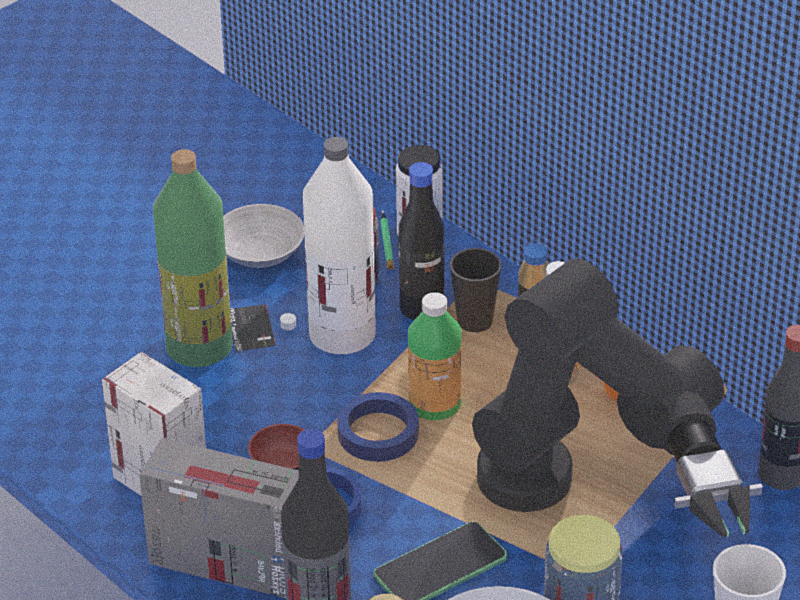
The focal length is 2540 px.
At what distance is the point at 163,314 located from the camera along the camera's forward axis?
329.8cm

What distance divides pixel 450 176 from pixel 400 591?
1.173 metres

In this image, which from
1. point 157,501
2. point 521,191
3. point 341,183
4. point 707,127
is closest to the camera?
point 157,501

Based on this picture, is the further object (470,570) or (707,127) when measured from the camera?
(707,127)

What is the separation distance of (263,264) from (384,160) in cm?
76.6

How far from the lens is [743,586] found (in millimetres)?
2949

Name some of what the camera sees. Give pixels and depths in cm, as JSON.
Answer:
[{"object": "bottle", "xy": [420, 244], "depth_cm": 329.8}, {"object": "bowl", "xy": [262, 235], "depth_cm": 351.8}]

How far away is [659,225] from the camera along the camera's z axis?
3.695 meters

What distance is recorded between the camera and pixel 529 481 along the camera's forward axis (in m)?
3.101

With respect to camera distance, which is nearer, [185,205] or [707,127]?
[185,205]

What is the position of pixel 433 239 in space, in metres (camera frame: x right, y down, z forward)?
(0.043, -0.078, 3.298)

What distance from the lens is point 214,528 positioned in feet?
9.743

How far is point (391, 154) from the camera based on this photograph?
4139 mm

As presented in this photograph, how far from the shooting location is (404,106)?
13.276 feet

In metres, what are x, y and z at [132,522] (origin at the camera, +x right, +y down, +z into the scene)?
(-0.326, 0.272, 3.105)

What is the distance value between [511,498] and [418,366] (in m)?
0.215

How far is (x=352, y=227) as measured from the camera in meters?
3.202

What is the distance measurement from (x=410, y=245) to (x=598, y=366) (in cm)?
43.0
